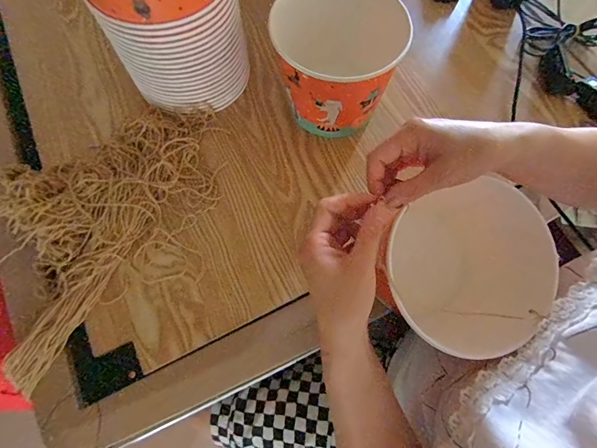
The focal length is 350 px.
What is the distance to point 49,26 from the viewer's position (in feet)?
1.841

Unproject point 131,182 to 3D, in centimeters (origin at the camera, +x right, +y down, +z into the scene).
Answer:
(-20.4, -5.1, 44.2)

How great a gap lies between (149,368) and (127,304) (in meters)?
0.075

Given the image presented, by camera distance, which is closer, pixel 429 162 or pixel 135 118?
pixel 429 162

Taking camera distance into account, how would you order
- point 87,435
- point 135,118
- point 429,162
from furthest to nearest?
point 135,118 > point 87,435 > point 429,162

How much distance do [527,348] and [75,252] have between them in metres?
0.477

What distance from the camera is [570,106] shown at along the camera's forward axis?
0.510 metres

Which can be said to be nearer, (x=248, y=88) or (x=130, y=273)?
(x=130, y=273)

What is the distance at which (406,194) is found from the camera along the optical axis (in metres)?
0.296

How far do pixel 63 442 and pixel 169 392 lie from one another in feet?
0.351

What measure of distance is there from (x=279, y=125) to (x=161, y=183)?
17.7cm

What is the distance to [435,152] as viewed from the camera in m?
0.281

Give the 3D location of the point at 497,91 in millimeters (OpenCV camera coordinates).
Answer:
(316, -210, 533)

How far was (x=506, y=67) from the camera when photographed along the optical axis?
54.2 centimetres

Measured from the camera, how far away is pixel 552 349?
0.900 ft

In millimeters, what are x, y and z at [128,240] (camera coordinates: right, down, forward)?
(-199, 19, 428)

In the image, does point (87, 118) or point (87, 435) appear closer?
point (87, 435)

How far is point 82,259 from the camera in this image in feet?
1.368

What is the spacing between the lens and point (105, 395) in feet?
1.284

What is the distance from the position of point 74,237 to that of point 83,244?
13 millimetres

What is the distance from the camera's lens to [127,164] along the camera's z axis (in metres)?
0.454

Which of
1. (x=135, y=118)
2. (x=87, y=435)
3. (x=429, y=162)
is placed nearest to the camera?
(x=429, y=162)

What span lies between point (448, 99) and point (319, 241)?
0.392 m
